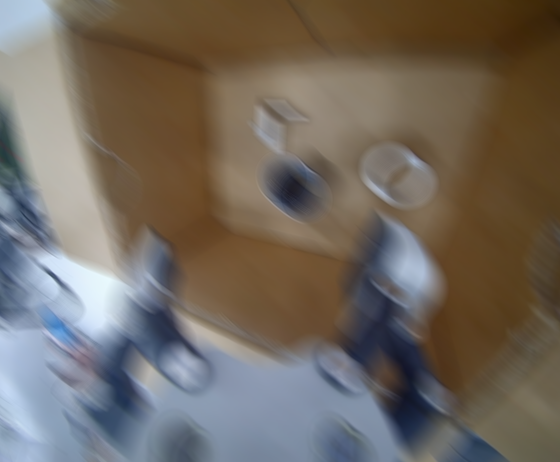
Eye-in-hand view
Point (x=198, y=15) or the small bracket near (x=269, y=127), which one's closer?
Point (x=198, y=15) is the nearer one.
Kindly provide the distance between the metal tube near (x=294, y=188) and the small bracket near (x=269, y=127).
I'd say 7 cm.
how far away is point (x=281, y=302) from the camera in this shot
The depth is 20 cm.
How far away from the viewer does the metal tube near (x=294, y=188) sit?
About 23 cm from the camera.
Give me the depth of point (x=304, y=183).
It's about 25 cm away.
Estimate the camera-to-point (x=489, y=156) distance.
The depth is 15 cm.
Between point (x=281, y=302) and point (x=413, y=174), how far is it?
Close to 18 cm.
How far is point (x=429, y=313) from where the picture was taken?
I'd say 18 cm.
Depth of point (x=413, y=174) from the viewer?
It's roughly 20 cm from the lens.
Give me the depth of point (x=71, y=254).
Looks like 23 cm.
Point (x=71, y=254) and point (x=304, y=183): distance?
The distance is about 29 cm.
